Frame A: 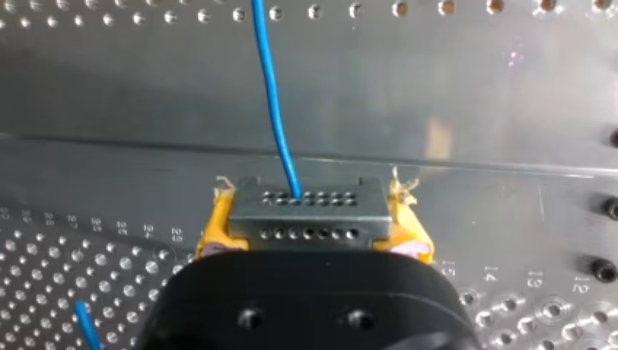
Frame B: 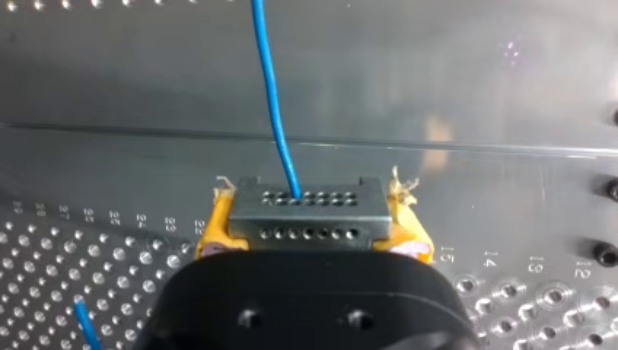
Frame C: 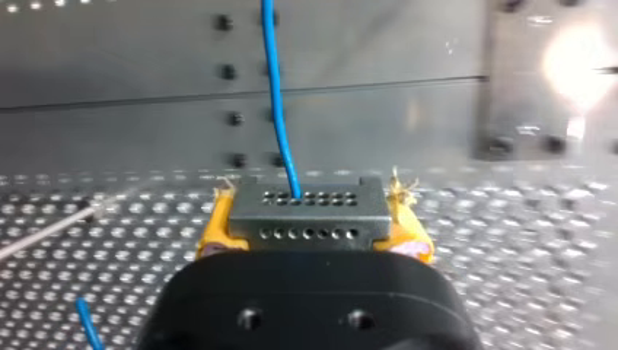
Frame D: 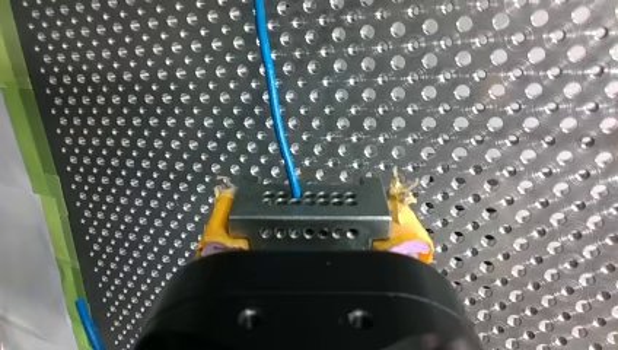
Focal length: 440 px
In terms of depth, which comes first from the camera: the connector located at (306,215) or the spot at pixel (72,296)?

The connector located at (306,215).

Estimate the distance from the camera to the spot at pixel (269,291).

7.9 centimetres.

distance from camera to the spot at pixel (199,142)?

37.7 centimetres.

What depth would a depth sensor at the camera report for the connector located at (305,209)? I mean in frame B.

11.9 centimetres.

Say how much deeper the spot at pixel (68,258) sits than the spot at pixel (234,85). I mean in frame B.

7.0 centimetres.

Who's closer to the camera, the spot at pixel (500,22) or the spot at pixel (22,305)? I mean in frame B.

The spot at pixel (500,22).

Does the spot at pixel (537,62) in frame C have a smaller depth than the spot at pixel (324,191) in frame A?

No.

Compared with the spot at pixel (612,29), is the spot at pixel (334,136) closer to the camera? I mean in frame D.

No.

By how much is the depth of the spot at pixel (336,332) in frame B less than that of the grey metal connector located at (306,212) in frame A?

4.7 centimetres.

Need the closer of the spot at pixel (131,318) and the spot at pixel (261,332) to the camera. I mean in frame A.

The spot at pixel (261,332).

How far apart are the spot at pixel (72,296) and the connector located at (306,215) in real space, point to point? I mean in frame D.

53.5 centimetres.

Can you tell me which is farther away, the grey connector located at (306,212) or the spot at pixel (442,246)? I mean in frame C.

The spot at pixel (442,246).

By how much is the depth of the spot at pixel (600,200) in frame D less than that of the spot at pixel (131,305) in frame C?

10.6 centimetres.

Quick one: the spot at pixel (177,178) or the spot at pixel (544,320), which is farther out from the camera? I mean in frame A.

The spot at pixel (177,178).

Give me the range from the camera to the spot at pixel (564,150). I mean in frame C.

26.3 centimetres.

